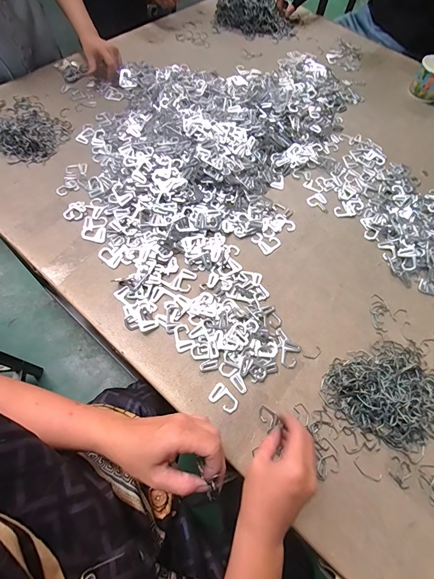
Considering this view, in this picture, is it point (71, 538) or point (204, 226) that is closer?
point (71, 538)

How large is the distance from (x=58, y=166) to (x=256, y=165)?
0.418 m

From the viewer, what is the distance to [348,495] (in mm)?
412

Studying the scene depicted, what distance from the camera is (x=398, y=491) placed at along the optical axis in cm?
41.9

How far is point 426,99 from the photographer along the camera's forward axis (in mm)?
880

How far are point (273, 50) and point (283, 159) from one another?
53.4 centimetres

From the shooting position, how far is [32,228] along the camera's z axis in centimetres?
57.6

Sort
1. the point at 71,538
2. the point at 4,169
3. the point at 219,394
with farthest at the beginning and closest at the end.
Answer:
the point at 4,169, the point at 219,394, the point at 71,538

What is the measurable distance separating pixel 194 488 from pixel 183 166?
20.74 inches

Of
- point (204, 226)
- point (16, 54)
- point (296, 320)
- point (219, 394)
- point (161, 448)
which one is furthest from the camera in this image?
point (16, 54)

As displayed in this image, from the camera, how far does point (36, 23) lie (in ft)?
2.870

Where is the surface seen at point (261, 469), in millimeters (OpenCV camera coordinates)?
(47, 192, 329)

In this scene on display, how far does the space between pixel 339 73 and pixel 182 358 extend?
0.969 m

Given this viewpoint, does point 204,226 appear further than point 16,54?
No

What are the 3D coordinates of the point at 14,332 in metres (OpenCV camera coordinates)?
(-0.870, 0.183, 1.331)

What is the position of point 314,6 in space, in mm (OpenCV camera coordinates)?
(503, -1460, 1597)

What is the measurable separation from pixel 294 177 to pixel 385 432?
0.524 metres

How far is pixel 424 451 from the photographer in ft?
1.448

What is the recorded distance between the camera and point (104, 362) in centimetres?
127.1

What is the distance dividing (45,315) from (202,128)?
1.121m

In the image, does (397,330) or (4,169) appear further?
(4,169)

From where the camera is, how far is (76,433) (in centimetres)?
33.4

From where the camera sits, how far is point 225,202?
2.020ft
